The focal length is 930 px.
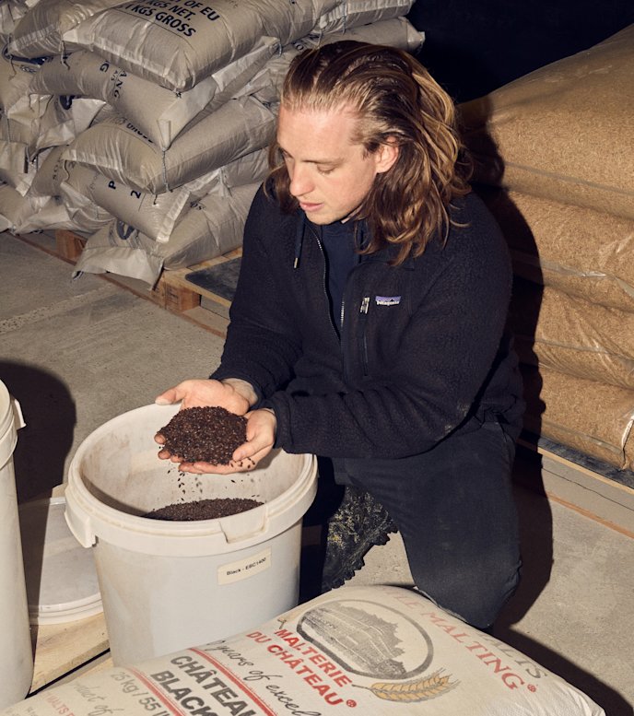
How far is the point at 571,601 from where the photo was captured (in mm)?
2082

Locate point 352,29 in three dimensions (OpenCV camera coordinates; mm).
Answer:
(130, -1206, 3416)

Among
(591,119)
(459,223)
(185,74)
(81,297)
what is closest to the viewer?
(459,223)

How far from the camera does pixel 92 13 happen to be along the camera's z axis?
3217mm

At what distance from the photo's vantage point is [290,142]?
1.55 meters

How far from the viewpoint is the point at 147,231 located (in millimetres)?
3205

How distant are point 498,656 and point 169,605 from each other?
54 cm

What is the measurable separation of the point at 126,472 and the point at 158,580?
12.9 inches

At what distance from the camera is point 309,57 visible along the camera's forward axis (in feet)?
5.20

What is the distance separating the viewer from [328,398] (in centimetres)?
167

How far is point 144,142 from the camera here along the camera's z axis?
3117 mm

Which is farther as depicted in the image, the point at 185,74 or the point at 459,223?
the point at 185,74

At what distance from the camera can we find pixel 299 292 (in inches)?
72.3

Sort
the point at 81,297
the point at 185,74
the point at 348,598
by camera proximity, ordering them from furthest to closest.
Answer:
1. the point at 81,297
2. the point at 185,74
3. the point at 348,598

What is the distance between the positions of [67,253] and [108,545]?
2398 mm

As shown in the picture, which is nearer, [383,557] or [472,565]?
[472,565]

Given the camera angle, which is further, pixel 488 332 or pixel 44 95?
pixel 44 95

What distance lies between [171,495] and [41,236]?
2.37 m

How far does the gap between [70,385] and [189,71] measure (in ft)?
3.43

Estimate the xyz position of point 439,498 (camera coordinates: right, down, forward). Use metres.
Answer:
(0.23, 0.26, 1.74)

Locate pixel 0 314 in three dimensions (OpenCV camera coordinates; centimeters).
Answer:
(-112, -15, 328)

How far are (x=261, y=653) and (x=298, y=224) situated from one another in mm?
841

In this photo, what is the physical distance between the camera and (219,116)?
3.17 meters
